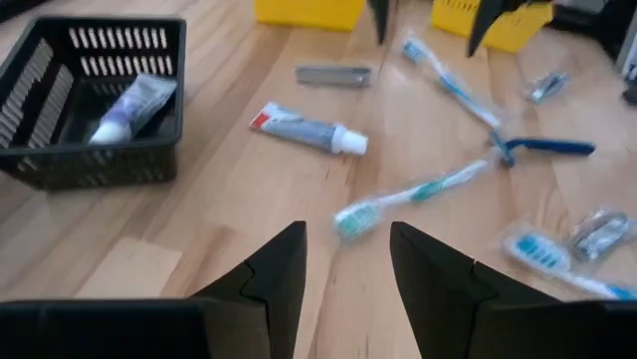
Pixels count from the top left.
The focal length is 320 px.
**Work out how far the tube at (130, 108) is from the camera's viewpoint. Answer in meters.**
0.245 m

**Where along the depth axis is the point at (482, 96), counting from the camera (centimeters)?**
37.1 cm

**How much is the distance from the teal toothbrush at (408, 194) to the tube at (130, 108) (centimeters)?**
22.3 cm

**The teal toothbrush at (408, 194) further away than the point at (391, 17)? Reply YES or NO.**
NO

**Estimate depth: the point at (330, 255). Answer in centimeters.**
21.7 cm

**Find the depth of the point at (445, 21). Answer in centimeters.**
46.5 cm

